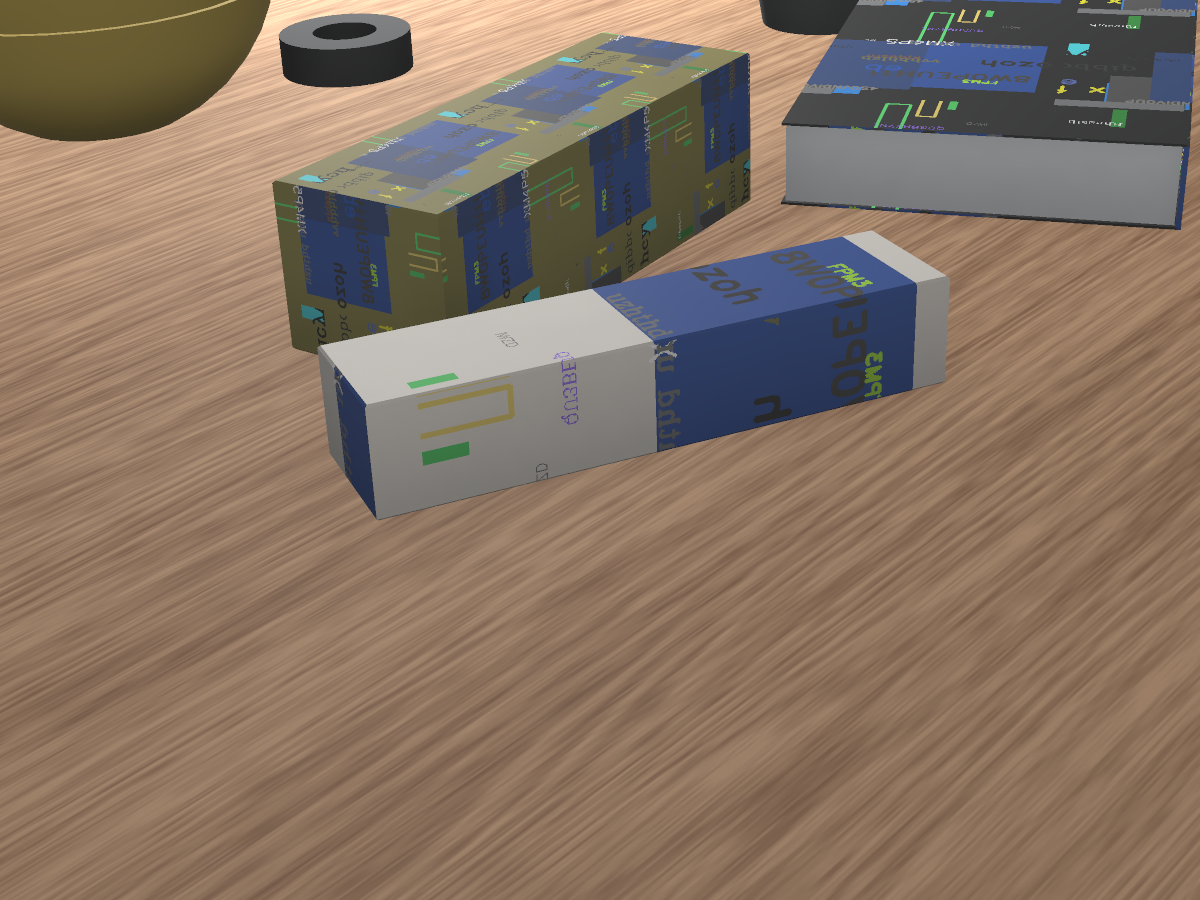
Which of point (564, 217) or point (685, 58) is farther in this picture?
point (685, 58)

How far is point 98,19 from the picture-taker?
957 millimetres

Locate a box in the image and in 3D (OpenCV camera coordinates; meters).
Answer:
(518, 189), at (-0.027, -0.086, 0.634)

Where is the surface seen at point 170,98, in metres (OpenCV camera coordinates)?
(-0.191, -0.157, 0.853)

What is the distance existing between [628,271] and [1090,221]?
0.600 ft

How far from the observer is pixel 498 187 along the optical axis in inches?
24.57

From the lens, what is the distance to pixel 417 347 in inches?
22.45

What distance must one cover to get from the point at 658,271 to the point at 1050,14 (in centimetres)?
28.1

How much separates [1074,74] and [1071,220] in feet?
0.292

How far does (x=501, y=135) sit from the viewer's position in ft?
2.190

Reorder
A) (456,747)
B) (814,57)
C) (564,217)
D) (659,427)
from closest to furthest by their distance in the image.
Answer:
1. (456,747)
2. (659,427)
3. (564,217)
4. (814,57)

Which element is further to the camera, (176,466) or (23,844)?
(176,466)

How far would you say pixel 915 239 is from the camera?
0.732m

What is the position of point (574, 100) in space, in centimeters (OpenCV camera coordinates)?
(-0.9, -12.8, 70.0)

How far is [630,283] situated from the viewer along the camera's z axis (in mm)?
607

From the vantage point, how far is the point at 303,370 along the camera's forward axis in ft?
2.125

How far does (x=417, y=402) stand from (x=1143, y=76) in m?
0.396

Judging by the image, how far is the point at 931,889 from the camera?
406 mm
